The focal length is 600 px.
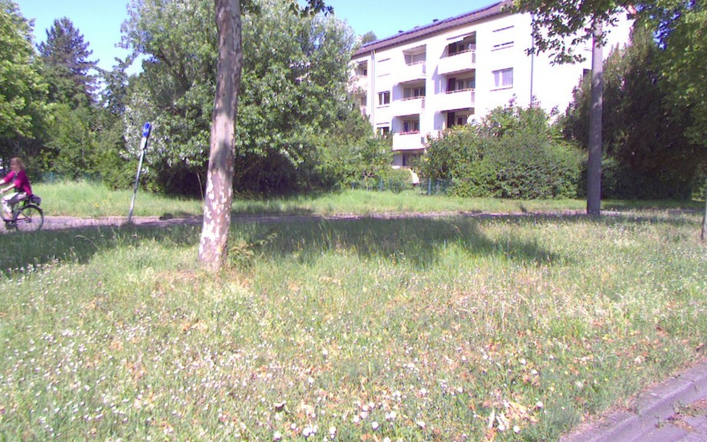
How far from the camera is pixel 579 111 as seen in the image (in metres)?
38.1

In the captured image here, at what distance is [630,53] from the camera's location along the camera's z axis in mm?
37832

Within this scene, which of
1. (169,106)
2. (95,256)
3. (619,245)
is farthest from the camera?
(169,106)

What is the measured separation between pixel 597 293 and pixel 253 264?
165 inches

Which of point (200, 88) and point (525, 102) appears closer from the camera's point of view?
point (200, 88)

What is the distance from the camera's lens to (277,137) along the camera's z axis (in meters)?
22.4

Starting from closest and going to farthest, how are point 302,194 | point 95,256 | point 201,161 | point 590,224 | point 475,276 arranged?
point 475,276
point 95,256
point 590,224
point 201,161
point 302,194

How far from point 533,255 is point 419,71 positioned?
40512 mm

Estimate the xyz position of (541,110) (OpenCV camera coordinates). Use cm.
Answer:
(1081, -623, 3596)

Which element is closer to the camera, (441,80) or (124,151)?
(124,151)

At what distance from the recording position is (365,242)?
1134cm

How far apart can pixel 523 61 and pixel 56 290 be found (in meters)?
39.2

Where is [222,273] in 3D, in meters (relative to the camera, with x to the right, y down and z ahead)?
(-1.60, 0.62, 7.30)

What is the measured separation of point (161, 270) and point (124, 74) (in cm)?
2577

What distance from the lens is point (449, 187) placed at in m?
31.4

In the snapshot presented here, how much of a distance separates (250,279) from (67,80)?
190 feet

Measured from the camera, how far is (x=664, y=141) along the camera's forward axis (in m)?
35.5

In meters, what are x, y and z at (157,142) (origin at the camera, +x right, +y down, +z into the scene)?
(-7.68, -2.93, 22.81)

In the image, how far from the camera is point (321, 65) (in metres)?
23.6

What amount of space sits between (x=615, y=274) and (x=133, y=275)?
624cm

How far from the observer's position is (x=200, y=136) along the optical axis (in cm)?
2199

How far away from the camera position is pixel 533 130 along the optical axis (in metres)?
32.9

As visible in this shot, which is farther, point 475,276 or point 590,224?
point 590,224
